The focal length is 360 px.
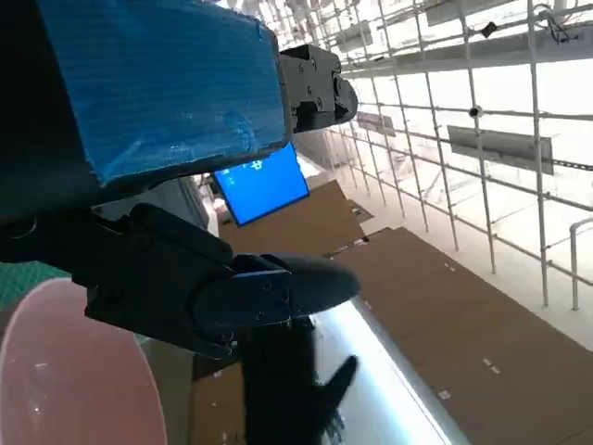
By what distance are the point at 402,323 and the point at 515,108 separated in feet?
6.27

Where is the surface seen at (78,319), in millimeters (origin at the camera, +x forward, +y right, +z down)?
(311, -187, 82)

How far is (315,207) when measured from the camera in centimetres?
400.8

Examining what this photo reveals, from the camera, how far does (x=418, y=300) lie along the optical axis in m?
2.86

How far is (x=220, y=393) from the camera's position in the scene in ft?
8.69

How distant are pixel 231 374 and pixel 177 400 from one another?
48.8cm

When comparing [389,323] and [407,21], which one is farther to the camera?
[407,21]

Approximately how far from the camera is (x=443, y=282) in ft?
9.75

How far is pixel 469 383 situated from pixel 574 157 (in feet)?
5.75

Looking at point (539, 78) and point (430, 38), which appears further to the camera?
point (430, 38)

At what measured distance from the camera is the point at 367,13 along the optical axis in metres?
4.23

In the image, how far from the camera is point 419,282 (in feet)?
9.98

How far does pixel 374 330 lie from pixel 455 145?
7.012 ft

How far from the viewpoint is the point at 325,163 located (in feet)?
18.27

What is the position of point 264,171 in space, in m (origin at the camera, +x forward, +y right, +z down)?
(1.489, -0.126, -0.219)

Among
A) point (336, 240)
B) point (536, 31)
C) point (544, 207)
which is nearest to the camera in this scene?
point (536, 31)

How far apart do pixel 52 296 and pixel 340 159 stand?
18.071 ft

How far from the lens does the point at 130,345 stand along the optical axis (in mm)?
348

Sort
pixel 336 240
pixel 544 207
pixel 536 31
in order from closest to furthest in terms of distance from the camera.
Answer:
pixel 536 31 < pixel 544 207 < pixel 336 240

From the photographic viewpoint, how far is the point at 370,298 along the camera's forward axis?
3027 mm

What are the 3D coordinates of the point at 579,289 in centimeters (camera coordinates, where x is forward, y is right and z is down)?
(279.7, 221.1, 50.6)

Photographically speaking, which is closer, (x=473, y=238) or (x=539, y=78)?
(x=539, y=78)

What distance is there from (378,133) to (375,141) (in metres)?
0.16
